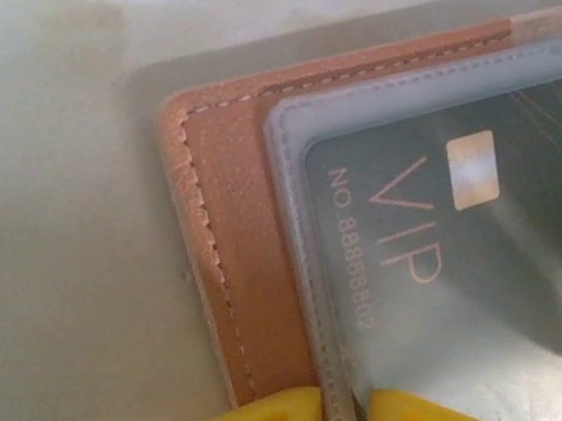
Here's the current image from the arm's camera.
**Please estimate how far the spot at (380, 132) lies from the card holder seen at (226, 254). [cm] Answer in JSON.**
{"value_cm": 2.8}

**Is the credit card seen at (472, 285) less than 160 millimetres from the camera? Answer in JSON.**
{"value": true}

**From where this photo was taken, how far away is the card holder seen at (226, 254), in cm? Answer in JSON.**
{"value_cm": 8.7}

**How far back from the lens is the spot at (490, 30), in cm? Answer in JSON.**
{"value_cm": 9.3}

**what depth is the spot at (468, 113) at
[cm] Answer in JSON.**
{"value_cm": 9.3}

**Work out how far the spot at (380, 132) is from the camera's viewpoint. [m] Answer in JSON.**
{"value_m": 0.089}

